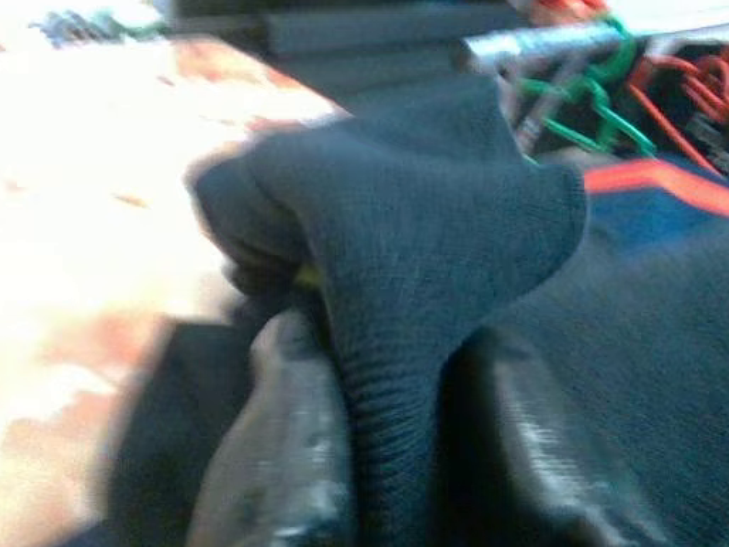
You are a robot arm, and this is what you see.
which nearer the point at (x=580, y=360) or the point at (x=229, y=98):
The point at (x=580, y=360).
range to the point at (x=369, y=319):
7.2 centimetres.
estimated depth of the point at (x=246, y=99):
48.1 centimetres.
